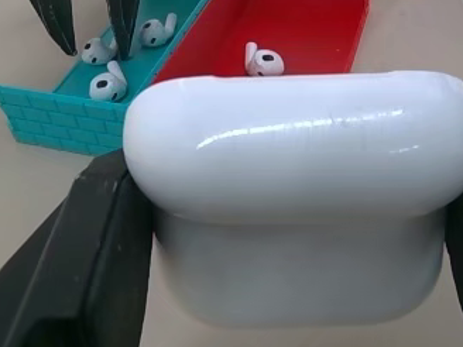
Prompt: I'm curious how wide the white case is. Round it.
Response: About 0.04 m

